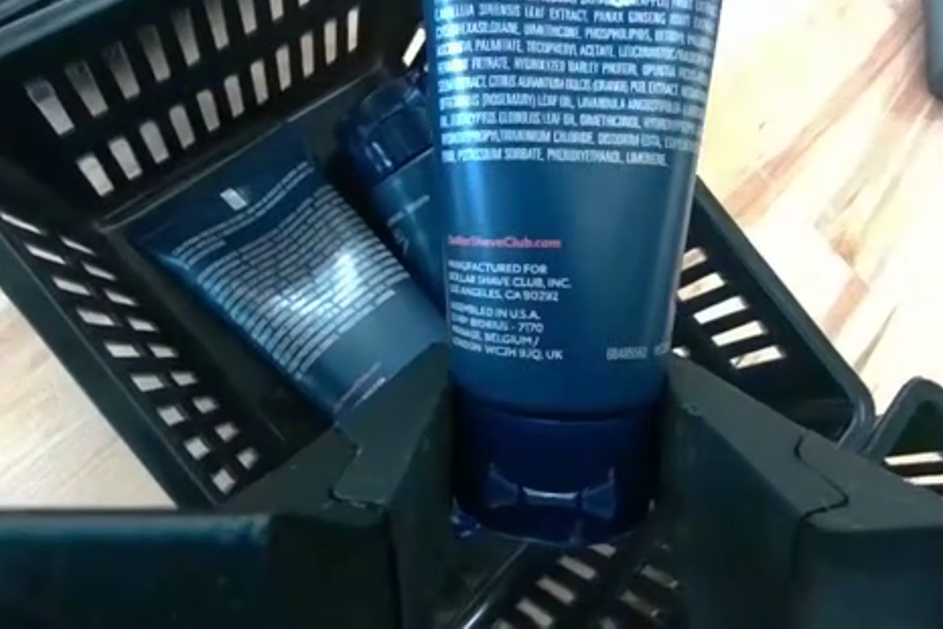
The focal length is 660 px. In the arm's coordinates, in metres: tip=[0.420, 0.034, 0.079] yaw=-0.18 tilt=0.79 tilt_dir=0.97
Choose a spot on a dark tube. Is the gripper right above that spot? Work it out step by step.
Dark tube: at (562, 141)
Spot straight below the gripper: (543, 385)
Error right in the picture ≈ -0.018 m (as if seen from straight overhead; perspective puts the point's pixel right of the landing spot)
Error up in the picture ≈ 0.020 m
Picture right, in the arm's axes = (cos(yaw), sin(yaw)) = (cos(-0.18), sin(-0.18)) = (0.984, -0.179)
Picture up, in the arm's axes = (-sin(yaw), cos(yaw)) = (0.179, 0.984)
Move = error right * picture right + error up * picture up = -0.018 * (0.984, -0.179) + 0.020 * (0.179, 0.984) = (-0.014, 0.023) m
New position = tip + move = (0.420, 0.034) + (-0.014, 0.023) = (0.406, 0.057) m
Distance to move = sqrt((-0.014)^2 + 0.023^2) = 0.027 m
Lined up (within 0.02 m)? 0.027 >= 0.02, so no
